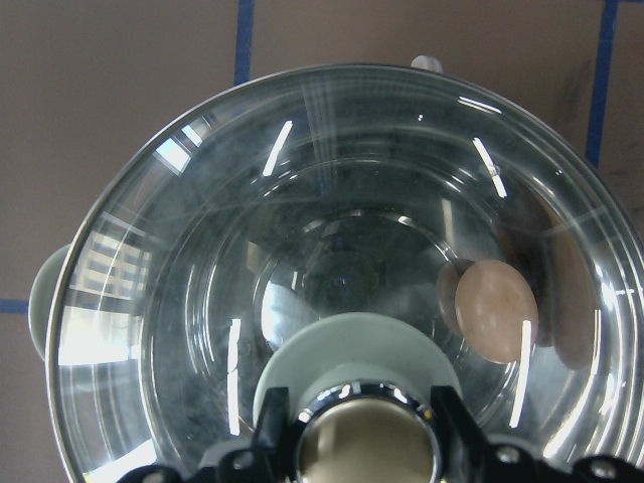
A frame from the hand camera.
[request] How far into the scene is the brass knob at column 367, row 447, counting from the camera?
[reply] around 12.7 centimetres
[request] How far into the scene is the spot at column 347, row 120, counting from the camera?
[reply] around 20.6 centimetres
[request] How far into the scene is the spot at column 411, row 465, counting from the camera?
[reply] around 12.7 centimetres
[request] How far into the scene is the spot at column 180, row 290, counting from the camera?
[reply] around 21.1 centimetres
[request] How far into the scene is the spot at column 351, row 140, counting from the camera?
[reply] around 21.9 centimetres
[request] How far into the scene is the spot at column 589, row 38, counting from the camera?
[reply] around 30.8 centimetres
